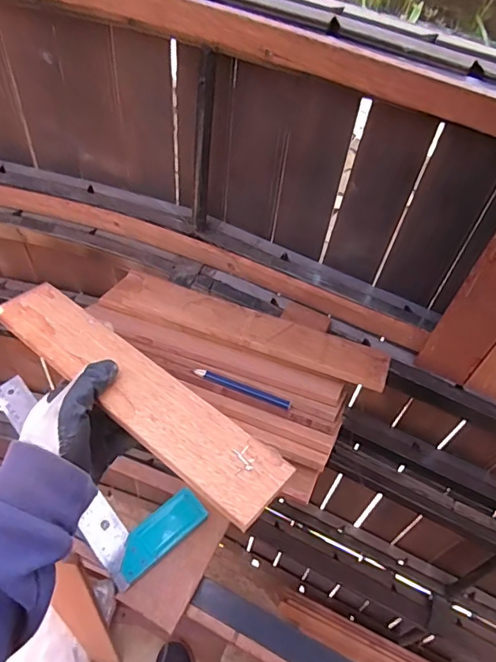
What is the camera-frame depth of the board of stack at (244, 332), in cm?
62.2
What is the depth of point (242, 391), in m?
0.56
